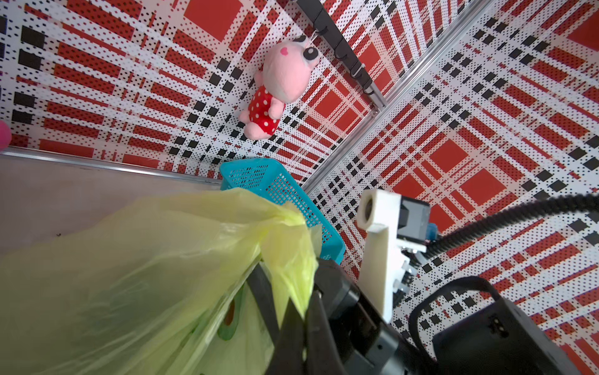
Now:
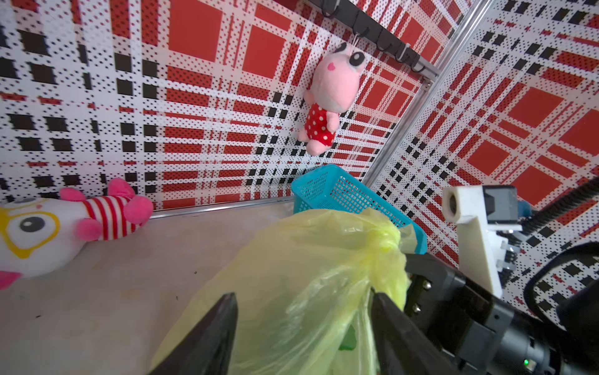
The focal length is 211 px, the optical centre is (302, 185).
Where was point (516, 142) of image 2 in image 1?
[430, 181]
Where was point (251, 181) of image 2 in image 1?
[176, 150]
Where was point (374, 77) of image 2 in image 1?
[329, 85]
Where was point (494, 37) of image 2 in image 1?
[432, 89]
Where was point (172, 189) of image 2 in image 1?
[60, 128]
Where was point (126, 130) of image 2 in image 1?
out of view
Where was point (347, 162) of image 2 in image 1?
[291, 163]
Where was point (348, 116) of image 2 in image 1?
[299, 115]
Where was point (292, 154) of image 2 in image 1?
[232, 135]
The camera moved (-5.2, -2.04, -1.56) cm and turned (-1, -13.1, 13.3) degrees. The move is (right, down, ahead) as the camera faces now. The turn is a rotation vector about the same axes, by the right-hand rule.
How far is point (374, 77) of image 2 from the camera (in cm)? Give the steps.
Same point in image 1: (329, 85)
Lens distortion: small, but non-square pixels can throw off triangulation
Estimated depth ≈ 55.8 cm
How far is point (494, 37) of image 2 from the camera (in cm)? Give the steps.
Same point in image 1: (432, 89)
Lens distortion: small, but non-square pixels can throw off triangulation
Estimated depth ≈ 56.7 cm
